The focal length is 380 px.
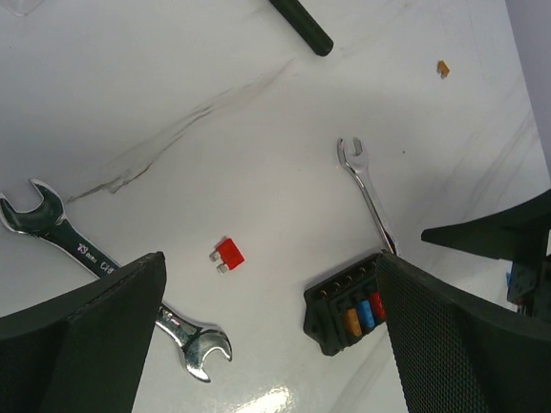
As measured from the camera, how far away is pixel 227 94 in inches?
10.94

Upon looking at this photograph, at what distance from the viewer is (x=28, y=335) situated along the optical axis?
0.220 ft

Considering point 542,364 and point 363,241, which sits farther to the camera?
point 363,241

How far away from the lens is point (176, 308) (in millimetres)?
226

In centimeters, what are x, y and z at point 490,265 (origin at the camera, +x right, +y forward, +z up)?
(27.0, 46.8, -7.4)

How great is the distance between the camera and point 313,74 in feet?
1.11

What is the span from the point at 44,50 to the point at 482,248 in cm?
35.6

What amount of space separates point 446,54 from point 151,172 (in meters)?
0.45

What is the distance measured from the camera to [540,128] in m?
0.69

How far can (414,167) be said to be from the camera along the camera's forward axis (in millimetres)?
407

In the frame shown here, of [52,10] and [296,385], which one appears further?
[296,385]

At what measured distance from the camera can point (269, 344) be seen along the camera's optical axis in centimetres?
26.0

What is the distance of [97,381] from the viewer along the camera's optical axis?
0.09m

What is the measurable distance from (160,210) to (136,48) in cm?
10.8

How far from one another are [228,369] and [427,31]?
0.47 m

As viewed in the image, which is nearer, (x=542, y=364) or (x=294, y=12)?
(x=542, y=364)

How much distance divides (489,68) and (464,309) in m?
0.62

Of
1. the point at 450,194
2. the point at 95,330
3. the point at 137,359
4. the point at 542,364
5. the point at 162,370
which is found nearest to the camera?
the point at 542,364

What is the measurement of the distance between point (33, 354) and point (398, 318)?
0.336 ft

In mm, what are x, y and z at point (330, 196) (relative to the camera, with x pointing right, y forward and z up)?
(47, 322, 9)

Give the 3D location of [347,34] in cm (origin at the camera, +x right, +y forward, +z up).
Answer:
(7.2, 37.8, 17.3)

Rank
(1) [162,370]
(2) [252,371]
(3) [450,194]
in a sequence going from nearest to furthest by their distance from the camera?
(1) [162,370] < (2) [252,371] < (3) [450,194]

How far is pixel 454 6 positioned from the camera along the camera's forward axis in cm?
54.3
